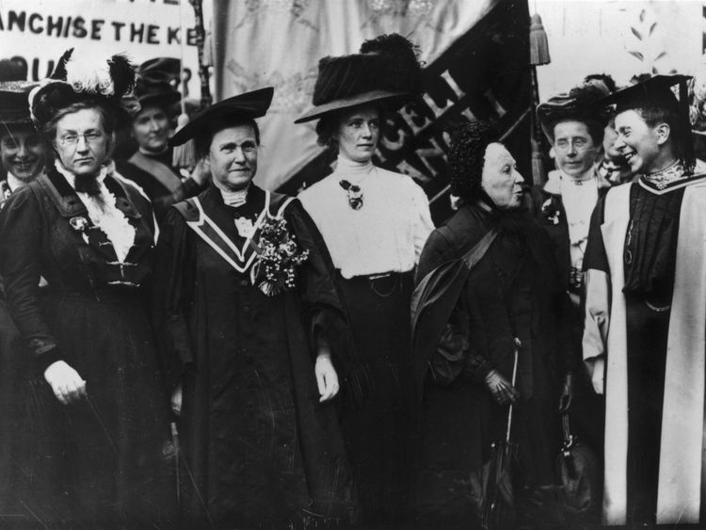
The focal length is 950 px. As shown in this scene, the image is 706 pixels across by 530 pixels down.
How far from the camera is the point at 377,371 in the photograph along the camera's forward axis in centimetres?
614

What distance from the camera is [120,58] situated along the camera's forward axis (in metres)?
6.16

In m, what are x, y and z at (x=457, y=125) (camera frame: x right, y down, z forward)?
(0.70, -0.94, 6.39)

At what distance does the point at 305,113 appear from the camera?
630 cm

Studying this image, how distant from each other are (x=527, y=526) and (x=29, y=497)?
3.19m

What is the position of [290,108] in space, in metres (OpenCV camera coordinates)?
(-0.42, -1.04, 6.30)

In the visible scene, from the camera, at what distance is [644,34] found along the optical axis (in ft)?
21.7

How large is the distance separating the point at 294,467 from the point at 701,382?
2.74m

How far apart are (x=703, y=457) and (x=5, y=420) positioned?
4554 mm

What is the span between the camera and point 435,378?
20.0 ft

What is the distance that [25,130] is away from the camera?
20.0ft

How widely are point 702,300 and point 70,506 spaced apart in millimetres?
4307

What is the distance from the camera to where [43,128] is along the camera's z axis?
605cm

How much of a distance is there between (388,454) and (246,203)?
186cm

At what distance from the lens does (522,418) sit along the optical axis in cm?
614

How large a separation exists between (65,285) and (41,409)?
80 cm

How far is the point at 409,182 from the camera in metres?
6.32

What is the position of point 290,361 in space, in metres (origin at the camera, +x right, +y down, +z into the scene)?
(-0.39, 0.60, 5.96)
